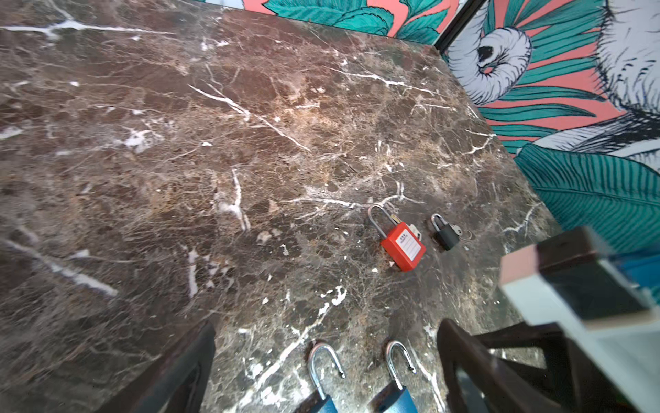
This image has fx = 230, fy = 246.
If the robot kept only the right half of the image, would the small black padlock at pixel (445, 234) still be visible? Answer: yes
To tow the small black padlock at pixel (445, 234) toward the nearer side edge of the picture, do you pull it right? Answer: yes
